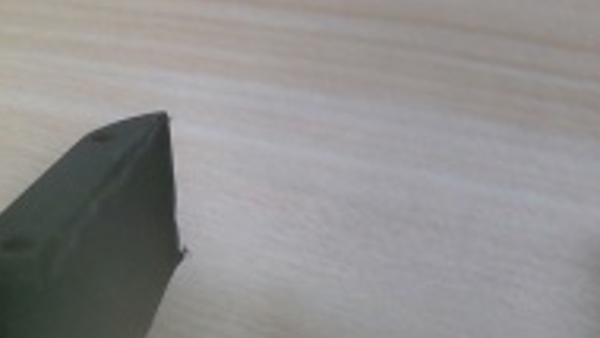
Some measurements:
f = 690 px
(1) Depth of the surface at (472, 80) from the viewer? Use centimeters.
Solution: about 15.3 centimeters
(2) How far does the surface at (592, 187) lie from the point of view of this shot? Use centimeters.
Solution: about 13.9 centimeters
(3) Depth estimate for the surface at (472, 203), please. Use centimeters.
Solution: about 14.3 centimeters
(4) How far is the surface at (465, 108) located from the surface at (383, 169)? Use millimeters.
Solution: about 23 millimeters
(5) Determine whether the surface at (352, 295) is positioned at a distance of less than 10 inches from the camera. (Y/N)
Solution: Y
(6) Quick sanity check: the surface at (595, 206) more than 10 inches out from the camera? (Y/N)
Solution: N
